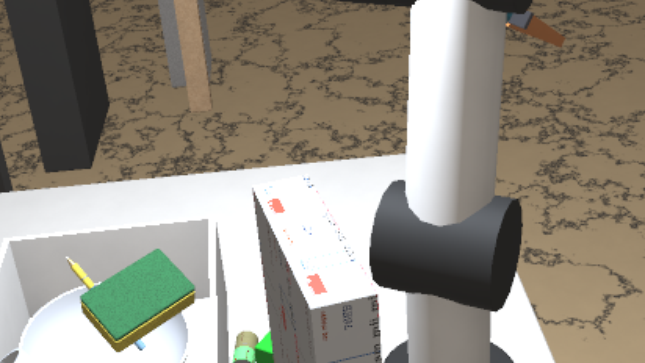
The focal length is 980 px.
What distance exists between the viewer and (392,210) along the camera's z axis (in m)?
0.94

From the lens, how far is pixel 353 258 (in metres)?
0.81

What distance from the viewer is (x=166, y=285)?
1057 millimetres

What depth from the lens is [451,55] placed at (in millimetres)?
858

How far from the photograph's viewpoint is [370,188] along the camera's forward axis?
1.45m

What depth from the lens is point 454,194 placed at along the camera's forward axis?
2.960ft

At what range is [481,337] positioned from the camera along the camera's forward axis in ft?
3.23

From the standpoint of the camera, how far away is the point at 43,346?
106.2 centimetres
